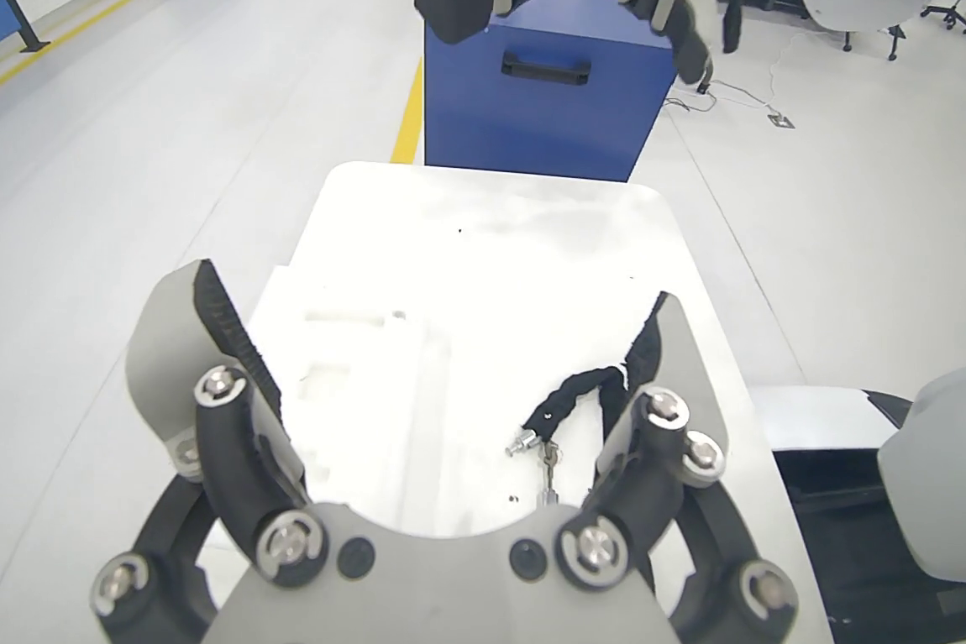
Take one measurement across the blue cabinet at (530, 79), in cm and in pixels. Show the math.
Actual size ≈ 40.5 cm
Endpoints: (424, 70), (667, 92)
Size in the image = √((667 − 424)² + (92 − 70)²) = 244 px
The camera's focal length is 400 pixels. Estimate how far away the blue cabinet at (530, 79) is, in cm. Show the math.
Distance = focal length × actual size ÷ size in the image = 400 × 40.5 ÷ 244 = 66.4 cm
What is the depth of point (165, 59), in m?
2.315
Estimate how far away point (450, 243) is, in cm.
61.4
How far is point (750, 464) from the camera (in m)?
0.415
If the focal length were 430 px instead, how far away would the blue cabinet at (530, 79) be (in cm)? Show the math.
Distance = focal length × actual size ÷ size in the image = 430 × 40.5 ÷ 244 = 71.4 cm
